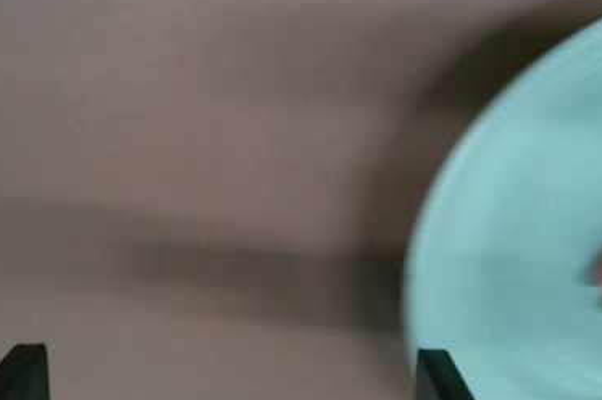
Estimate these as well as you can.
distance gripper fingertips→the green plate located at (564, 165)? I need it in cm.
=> approx. 12.4 centimeters
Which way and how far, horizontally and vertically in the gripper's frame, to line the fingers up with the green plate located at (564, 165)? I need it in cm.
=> right 10.6 centimeters, up 4.4 centimeters
